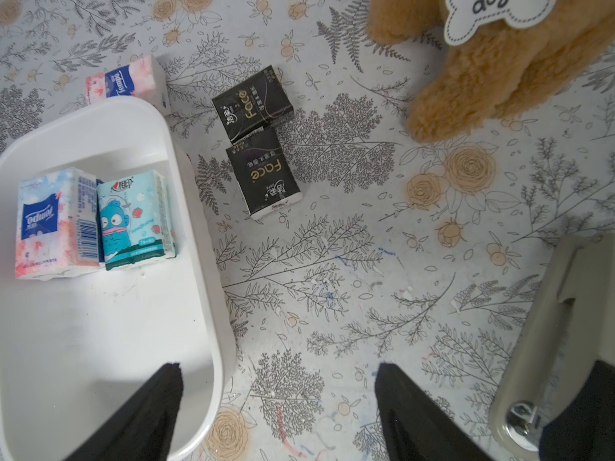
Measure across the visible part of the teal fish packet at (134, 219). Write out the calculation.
Real size ~ 7.2 cm
Edge pixels: (128, 176), (141, 264)
Size in the image = sqrt((141 - 128)**2 + (264 - 176)**2) = 89 px
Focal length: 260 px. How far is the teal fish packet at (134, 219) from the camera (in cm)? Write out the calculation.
Distance = focal length * real size / size in the image = 260 * 7.2 / 89 = 21.0 cm
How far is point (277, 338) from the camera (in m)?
0.217
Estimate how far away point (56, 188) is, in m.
0.198
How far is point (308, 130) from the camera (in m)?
0.243
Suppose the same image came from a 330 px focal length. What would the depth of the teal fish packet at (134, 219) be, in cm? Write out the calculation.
Distance = focal length * real size / size in the image = 330 * 7.2 / 89 = 26.7 cm
